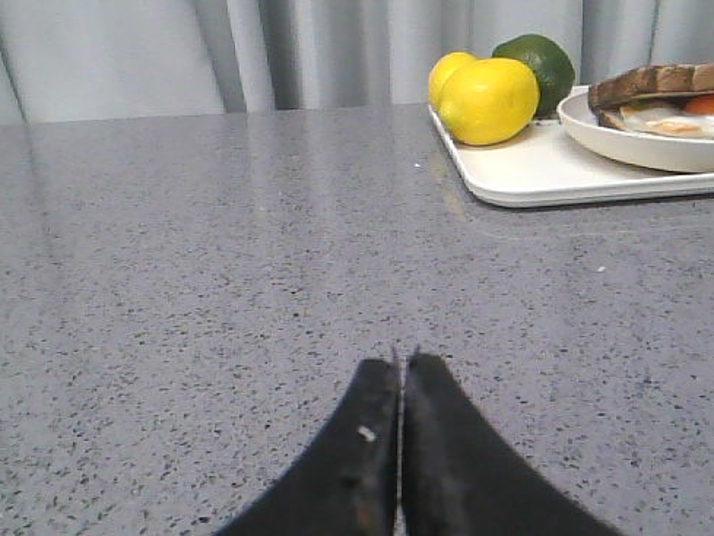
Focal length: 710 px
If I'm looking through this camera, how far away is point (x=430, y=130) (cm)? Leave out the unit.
59.4
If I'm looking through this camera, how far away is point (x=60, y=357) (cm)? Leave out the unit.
30.8
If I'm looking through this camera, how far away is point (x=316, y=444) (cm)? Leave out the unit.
9.2
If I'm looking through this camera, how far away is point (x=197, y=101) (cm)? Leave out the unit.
70.1
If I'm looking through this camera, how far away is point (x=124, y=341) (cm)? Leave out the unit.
31.6
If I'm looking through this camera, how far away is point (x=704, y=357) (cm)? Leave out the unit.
26.6
